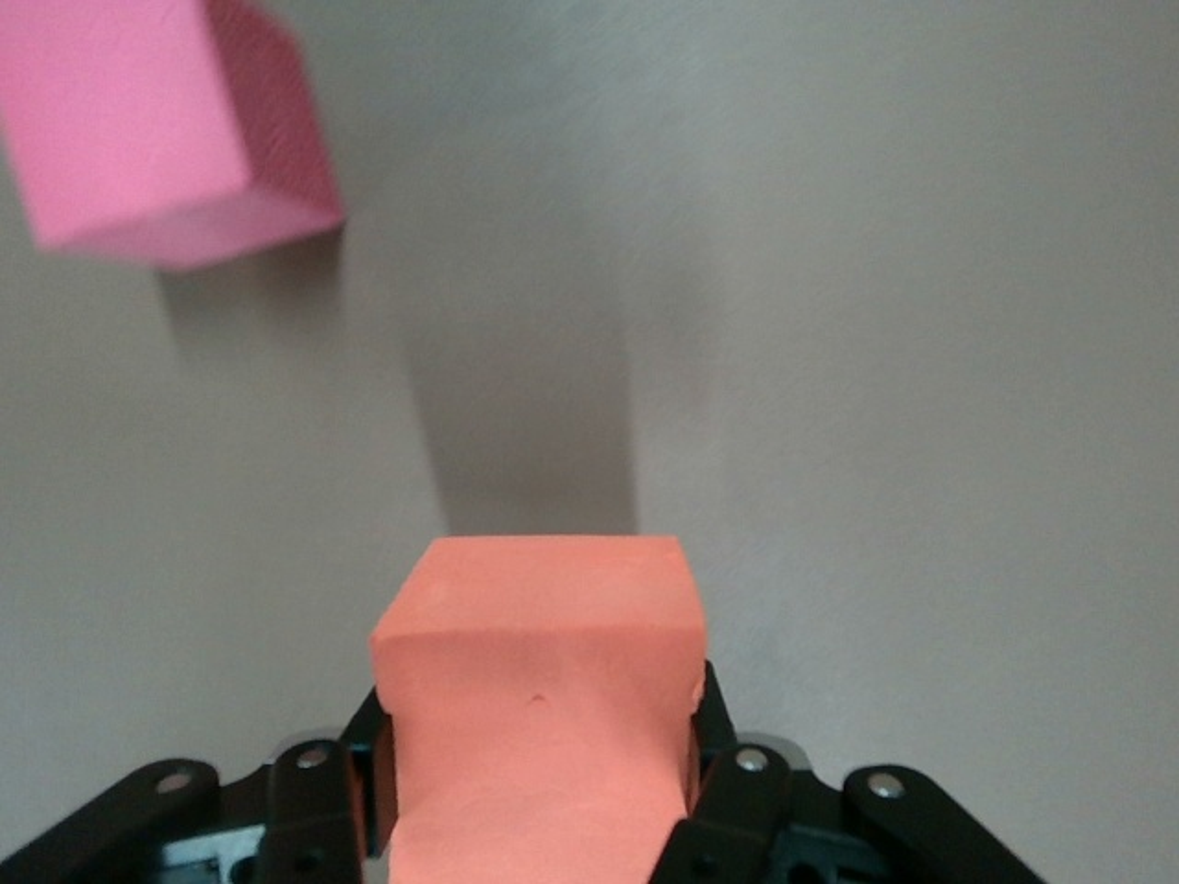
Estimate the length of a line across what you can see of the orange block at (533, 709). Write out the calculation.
True span ≈ 5.7 cm
Opposite edges: (387, 709), (693, 709)
Span in the image = 693 − 387 = 306 px
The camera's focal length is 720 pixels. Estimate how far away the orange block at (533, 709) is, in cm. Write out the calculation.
Distance = focal length × true span ÷ span in the image = 720 × 5.7 ÷ 306 = 13.4 cm
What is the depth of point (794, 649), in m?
0.251
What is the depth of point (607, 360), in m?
0.238
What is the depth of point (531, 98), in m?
0.226
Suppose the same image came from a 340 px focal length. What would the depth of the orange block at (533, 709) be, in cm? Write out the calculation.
Distance = focal length × true span ÷ span in the image = 340 × 5.7 ÷ 306 = 6.3 cm
